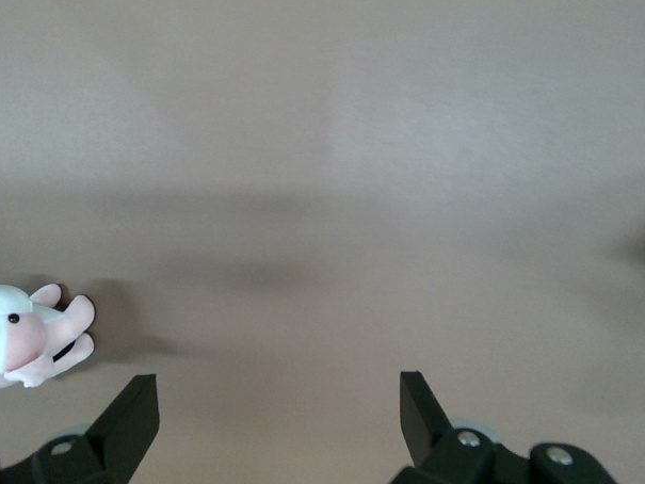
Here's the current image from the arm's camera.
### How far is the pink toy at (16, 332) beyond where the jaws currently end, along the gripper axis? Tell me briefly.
To be level with the pink toy at (16, 332), the gripper must still advance 27.1 centimetres.

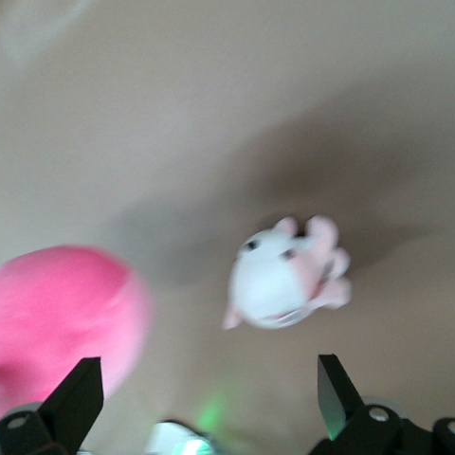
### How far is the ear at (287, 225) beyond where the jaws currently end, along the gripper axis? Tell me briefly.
To be level with the ear at (287, 225), the gripper must still advance 35.6 centimetres.

